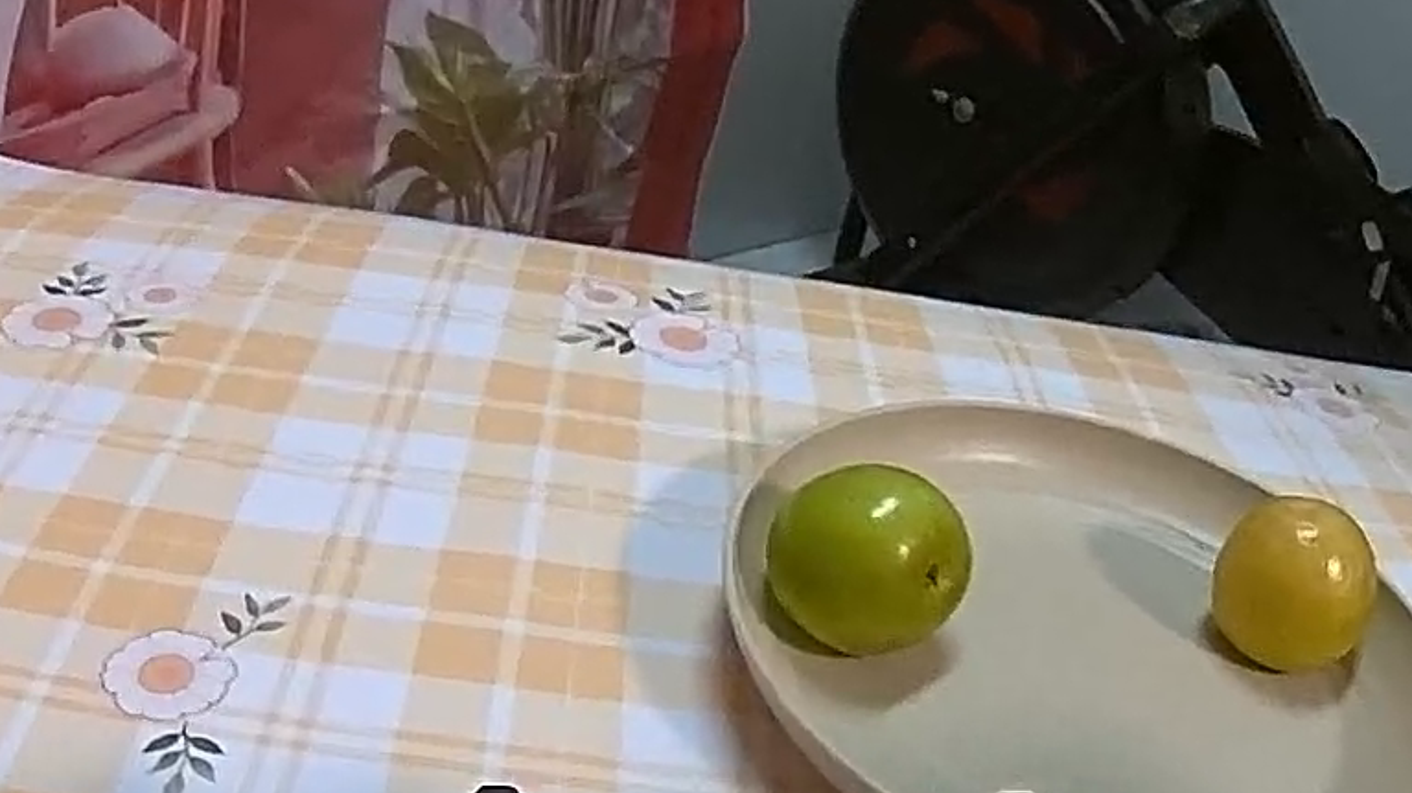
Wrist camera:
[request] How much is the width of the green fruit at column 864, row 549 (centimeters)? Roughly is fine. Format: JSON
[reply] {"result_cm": 5}
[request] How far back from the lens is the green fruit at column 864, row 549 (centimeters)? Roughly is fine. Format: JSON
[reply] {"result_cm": 31}
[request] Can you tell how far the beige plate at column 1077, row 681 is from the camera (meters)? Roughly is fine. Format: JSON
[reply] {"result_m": 0.34}
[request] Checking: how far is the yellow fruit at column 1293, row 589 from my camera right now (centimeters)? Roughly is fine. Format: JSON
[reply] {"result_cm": 34}
